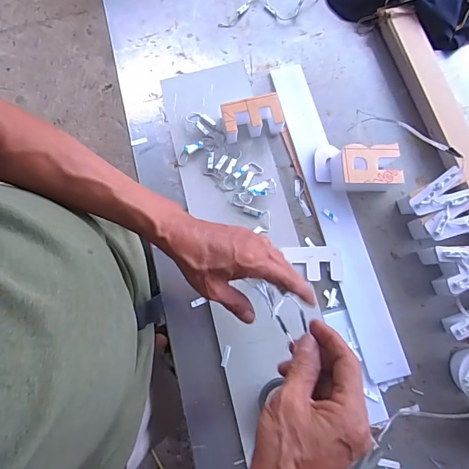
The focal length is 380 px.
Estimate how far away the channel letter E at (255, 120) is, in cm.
54.7
